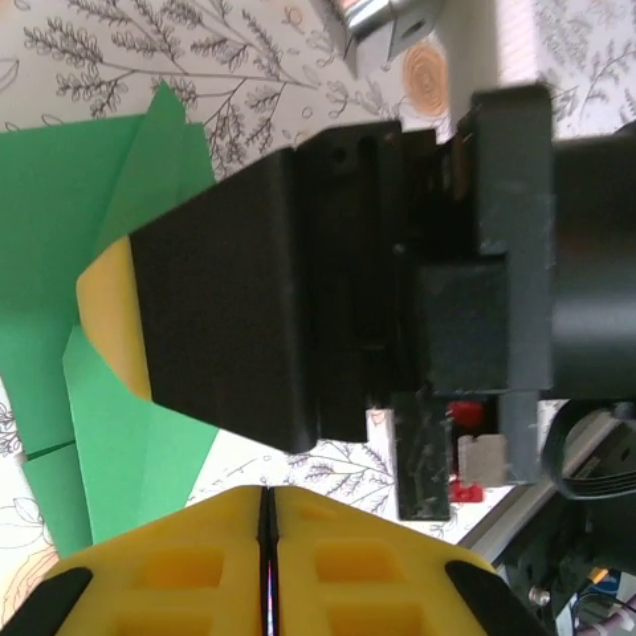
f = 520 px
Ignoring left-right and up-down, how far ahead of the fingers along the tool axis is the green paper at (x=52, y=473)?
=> About 65 millimetres.
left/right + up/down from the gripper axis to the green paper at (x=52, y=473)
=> Left by 72 millimetres / down by 52 millimetres.
